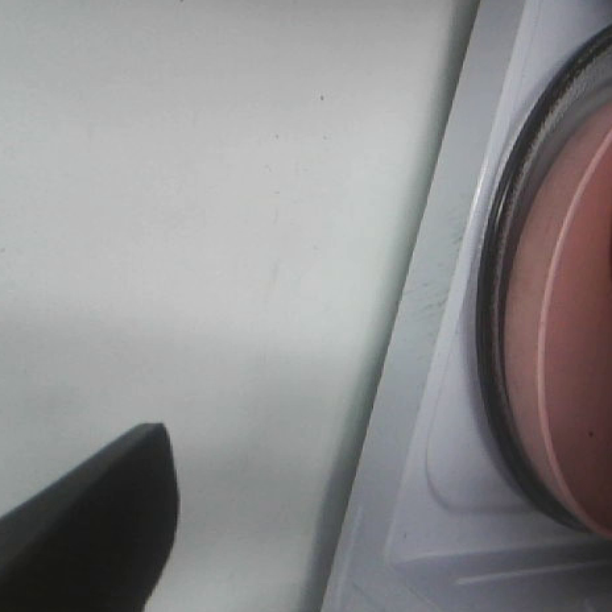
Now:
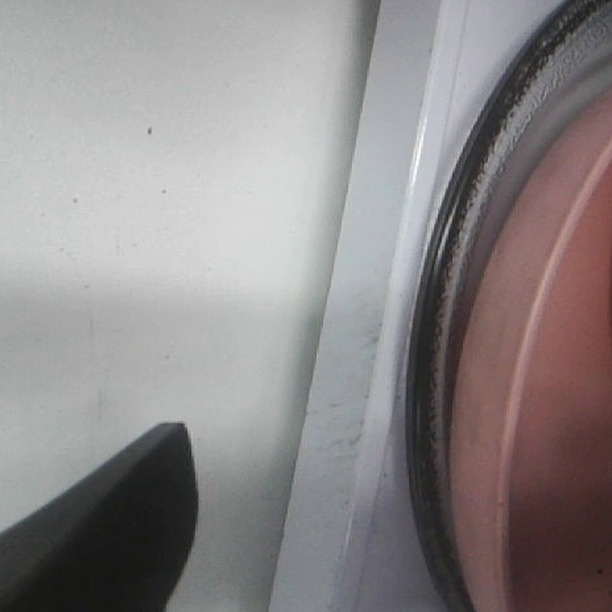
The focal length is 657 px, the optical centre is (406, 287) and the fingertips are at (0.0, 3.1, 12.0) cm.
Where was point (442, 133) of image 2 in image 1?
[511, 113]
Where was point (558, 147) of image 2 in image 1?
[585, 121]
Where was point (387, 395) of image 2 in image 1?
[465, 275]
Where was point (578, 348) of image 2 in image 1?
[586, 266]
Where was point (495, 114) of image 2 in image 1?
[547, 102]
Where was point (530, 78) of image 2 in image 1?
[570, 82]
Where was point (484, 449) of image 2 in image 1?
[532, 295]
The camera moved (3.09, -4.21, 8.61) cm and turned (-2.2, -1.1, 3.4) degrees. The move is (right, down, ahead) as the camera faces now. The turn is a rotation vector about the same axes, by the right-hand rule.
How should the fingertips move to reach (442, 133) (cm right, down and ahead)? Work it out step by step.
In image 1: (511, 113)
Lens distortion: small
With the camera's turn undone = (511, 113) rotated by (2.2, 1.1, -3.4) degrees = (514, 79)
Shift in x = 514 - 442 = 72 px
Pixels from centre = 514 - 406 = 108 px
Depth = (focal length * move right - pixels from centre * move ahead) / shift = (657 * 3.09 - 108 * 8.61) / 72 = (2030.13 - 929.88) / 72 = 1100.25 / 72 = 15.3 cm
Right of the camera = (x - centre x) * depth / focal length = (442 - 406) * 15.3 / 657 = 0.8 cm
Down from the camera = (y - centre y) * depth / focal length = (133 - 287) * 15.3 / 657 = -3.6 cm
Offset = (right, down, depth) - fingertips = (0.8, -3.6, 15.3) - (0.0, 3.1, 12.0) = (0.8, -6.7, 3.3) cm
Between the fingers? no
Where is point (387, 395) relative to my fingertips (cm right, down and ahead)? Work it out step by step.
In image 1: (465, 275)
Lens distortion: small
With the camera's turn undone = (465, 275) rotated by (2.2, 1.1, -3.4) degrees = (476, 246)
Shift in y = 246 - 395 = -149 px
Pixels from centre = 246 - 287 = -41 px
Depth = (focal length * move down - pixels from centre * move ahead) / shift = (657 * (-4.21) - (-41) * 8.61) / (-149) = (-2765.97 - (-353.01)) / (-149) = -2412.96 / (-149) = 16.2 cm
Right of the camera = (x - centre x) * depth / focal length = (387 - 406) * 16.2 / 657 = -0.5 cm
Down from the camera = (y - centre y) * depth / focal length = (395 - 287) * 16.2 / 657 = 2.7 cm
Offset = (right, down, depth) - fingertips = (-0.5, 2.7, 16.2) - (0.0, 3.1, 12.0) = (-0.5, -0.4, 4.2) cm
Between the fingers? no
